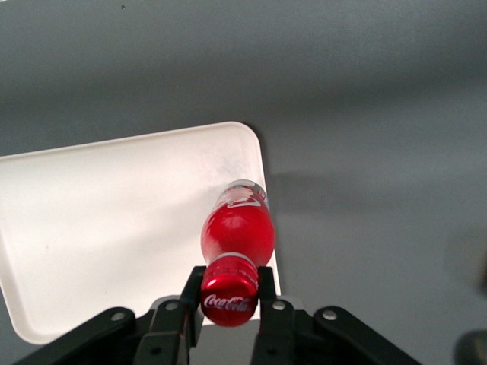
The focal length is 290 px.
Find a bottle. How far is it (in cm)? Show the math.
Pixel: (237, 232)
Endpoints: (202, 253), (272, 253)
Apparent size = 272 - 202 = 70 px
True size: about 4.5 cm
Depth = focal length * true size / apparent size = 290 * 4.5 / 70 = 18.6 cm
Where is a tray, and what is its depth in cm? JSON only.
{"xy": [102, 218], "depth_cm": 38.8}
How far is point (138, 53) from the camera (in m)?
0.352
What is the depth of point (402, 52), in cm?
34.9
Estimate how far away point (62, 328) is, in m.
0.418
